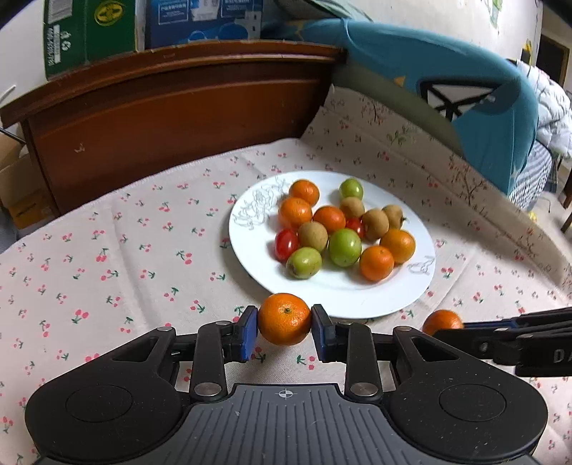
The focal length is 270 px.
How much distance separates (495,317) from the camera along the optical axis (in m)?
0.200

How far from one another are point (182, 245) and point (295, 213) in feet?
0.362

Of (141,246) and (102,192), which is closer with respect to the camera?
(141,246)

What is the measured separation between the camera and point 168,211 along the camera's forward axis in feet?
0.877

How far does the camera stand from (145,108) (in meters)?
0.261

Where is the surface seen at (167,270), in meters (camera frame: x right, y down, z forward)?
(-0.103, 0.021, 0.214)

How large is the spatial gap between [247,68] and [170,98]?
4.31 inches

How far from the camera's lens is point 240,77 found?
0.992ft

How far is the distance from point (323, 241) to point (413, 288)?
0.089m

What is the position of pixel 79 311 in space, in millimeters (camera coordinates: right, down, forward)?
(-176, 55, 171)

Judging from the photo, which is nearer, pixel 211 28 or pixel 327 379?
pixel 327 379

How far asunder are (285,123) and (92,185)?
0.303 meters

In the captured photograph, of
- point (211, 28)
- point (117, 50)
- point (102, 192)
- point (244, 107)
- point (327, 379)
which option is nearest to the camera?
point (327, 379)

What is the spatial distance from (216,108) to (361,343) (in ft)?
1.118

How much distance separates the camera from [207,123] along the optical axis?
1.071 feet

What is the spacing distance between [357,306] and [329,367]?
5.2 cm

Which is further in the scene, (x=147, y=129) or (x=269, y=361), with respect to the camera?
(x=147, y=129)

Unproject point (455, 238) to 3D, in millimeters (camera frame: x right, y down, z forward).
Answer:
(207, -10, 281)

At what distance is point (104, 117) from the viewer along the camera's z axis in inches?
9.26

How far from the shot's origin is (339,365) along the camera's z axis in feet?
0.566

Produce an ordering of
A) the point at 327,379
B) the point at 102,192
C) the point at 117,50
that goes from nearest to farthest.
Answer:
the point at 327,379, the point at 117,50, the point at 102,192

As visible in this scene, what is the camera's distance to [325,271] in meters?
0.226

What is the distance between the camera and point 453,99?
237 mm
